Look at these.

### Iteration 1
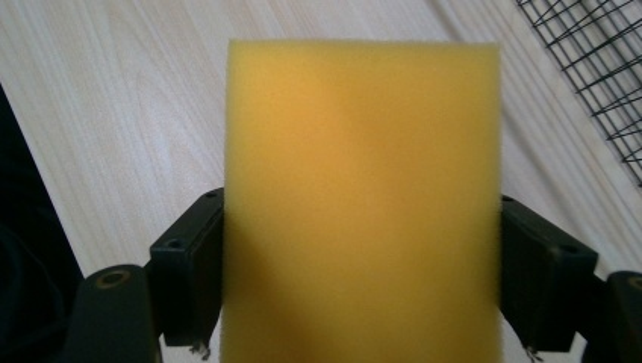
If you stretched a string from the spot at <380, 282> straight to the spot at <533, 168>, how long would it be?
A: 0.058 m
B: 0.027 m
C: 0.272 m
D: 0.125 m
D
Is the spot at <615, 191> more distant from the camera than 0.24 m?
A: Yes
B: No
B

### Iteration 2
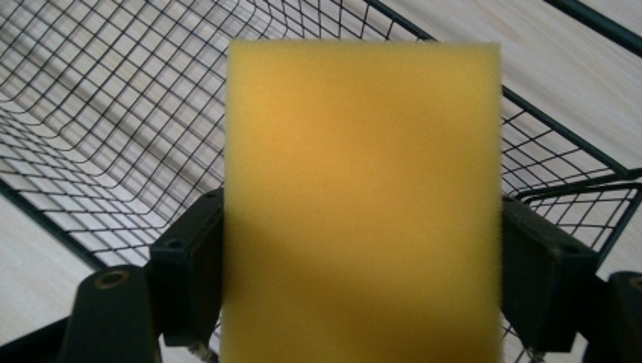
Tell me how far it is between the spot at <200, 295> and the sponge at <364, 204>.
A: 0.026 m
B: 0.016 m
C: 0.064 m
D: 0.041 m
D

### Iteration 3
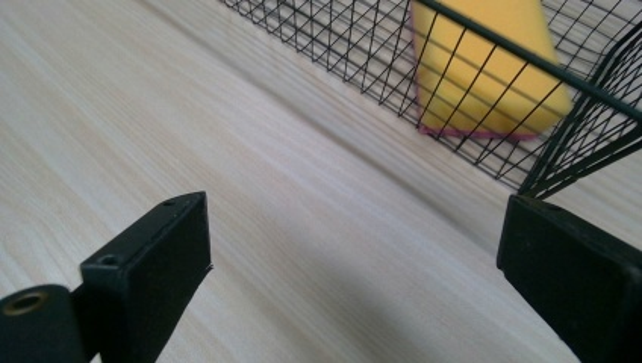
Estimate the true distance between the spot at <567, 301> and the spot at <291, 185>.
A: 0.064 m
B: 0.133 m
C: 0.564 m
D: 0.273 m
B
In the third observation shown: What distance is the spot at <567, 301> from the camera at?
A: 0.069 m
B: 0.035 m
A
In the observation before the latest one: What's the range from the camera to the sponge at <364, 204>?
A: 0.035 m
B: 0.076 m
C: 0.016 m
B
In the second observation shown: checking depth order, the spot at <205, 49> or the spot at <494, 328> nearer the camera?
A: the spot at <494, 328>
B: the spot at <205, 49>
A
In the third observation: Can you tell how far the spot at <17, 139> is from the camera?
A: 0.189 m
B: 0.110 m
A
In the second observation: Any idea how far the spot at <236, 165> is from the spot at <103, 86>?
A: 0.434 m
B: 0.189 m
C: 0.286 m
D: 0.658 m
B
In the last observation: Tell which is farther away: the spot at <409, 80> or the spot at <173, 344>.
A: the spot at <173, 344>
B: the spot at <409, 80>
B
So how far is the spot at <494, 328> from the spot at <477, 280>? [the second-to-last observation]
0.013 m
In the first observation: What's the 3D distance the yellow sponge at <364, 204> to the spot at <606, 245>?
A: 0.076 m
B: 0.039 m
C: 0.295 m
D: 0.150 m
D
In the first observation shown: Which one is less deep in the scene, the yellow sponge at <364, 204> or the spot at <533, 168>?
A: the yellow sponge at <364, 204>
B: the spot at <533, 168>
A
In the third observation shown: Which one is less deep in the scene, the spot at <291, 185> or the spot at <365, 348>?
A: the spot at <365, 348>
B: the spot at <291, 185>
A
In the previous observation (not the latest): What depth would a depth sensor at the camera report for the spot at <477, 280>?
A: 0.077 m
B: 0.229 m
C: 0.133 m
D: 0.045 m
A
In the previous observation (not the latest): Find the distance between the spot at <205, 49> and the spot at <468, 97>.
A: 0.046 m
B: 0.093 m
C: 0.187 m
C
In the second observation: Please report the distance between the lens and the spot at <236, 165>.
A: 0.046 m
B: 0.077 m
B
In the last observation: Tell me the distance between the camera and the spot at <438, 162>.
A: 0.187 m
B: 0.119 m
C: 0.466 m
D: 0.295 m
A
